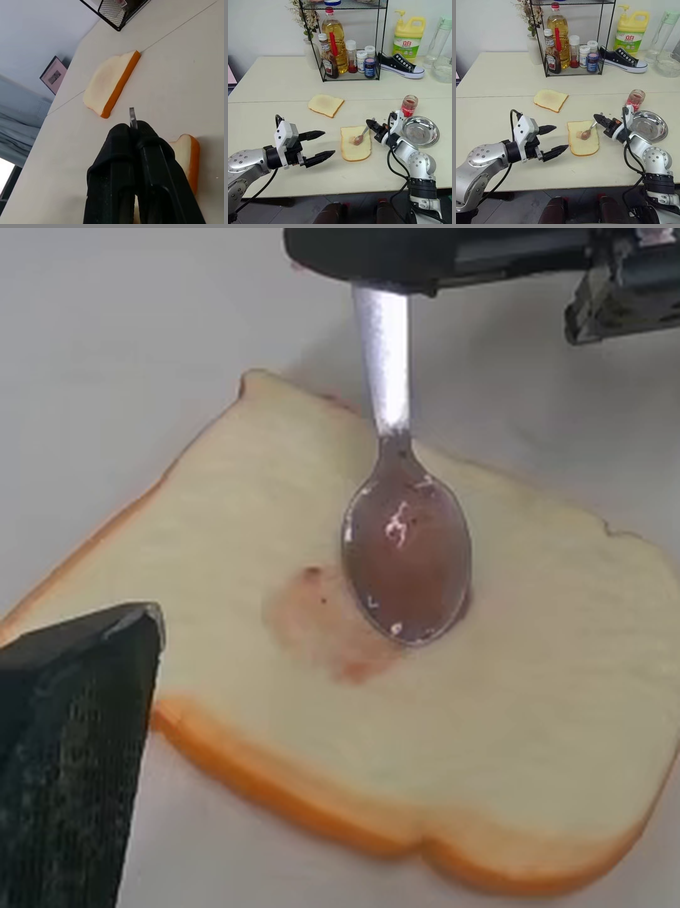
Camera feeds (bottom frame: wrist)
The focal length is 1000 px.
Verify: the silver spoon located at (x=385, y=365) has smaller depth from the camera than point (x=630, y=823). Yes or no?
no
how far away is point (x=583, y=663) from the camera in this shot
220 mm
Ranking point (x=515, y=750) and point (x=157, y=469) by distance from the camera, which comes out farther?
point (x=157, y=469)
